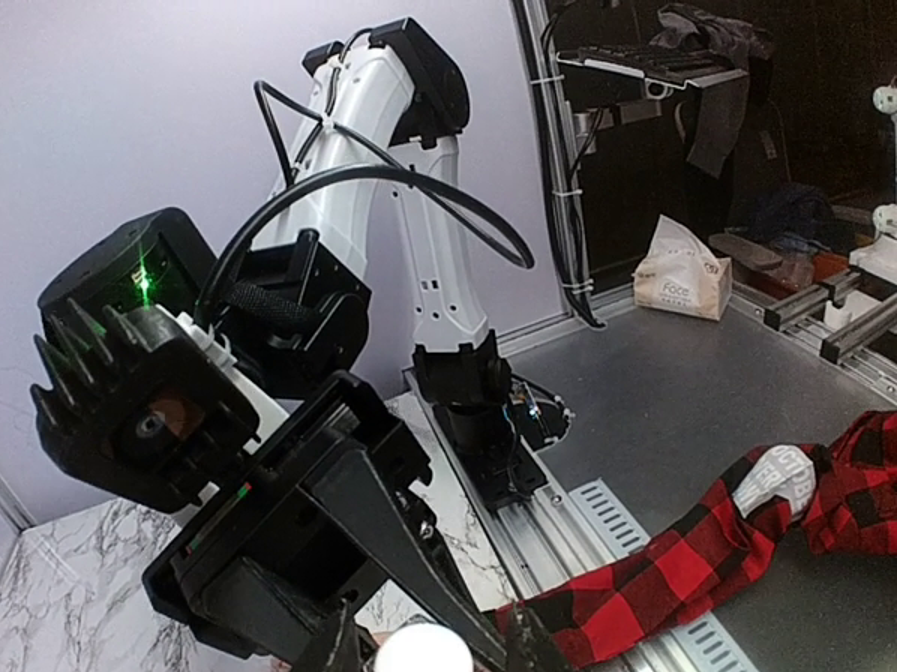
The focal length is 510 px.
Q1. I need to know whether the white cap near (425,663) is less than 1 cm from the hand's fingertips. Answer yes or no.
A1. No.

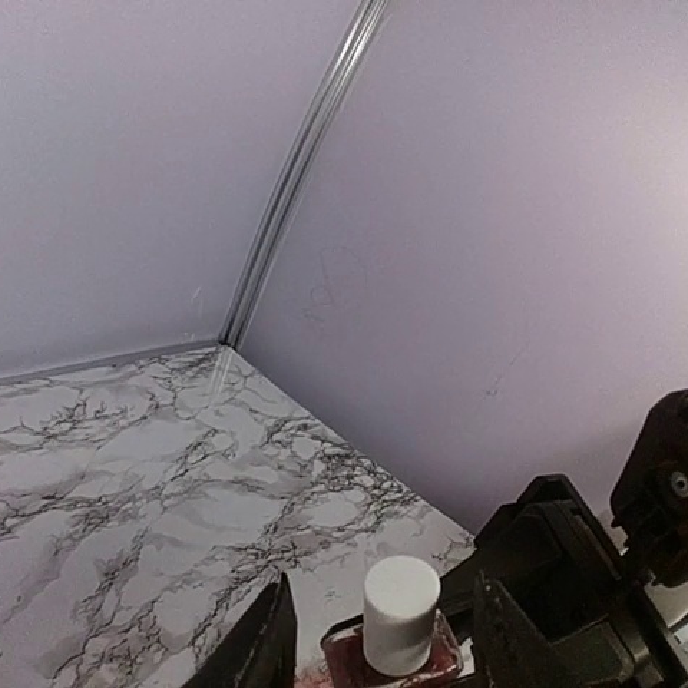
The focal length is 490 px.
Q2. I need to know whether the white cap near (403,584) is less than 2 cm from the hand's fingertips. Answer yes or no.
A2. Yes.

